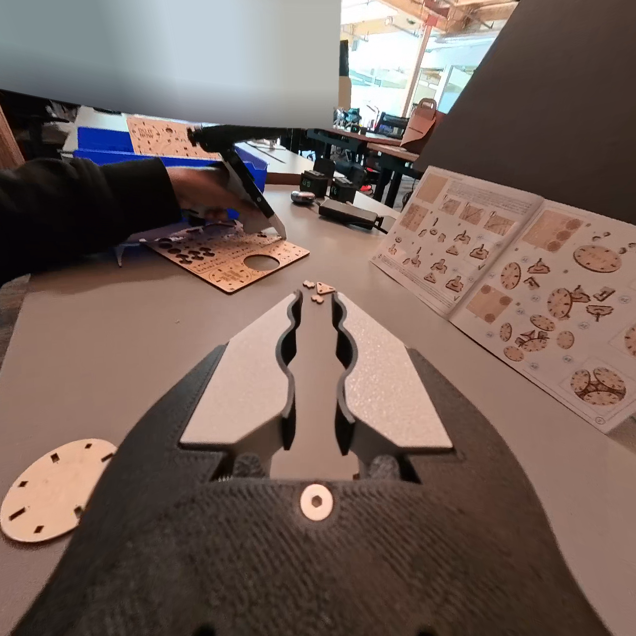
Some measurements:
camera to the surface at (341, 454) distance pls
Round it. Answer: Roughly 20 centimetres.
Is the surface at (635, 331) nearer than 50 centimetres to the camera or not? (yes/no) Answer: Yes.
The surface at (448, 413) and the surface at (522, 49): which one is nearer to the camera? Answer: The surface at (448, 413).
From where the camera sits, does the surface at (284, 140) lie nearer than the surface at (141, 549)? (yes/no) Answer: No.
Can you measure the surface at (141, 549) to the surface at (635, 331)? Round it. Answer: Roughly 37 centimetres.
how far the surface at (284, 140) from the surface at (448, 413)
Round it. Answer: Roughly 414 centimetres.
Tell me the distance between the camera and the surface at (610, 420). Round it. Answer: Roughly 25 centimetres.
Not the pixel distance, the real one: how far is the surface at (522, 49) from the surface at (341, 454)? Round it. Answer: Roughly 54 centimetres.
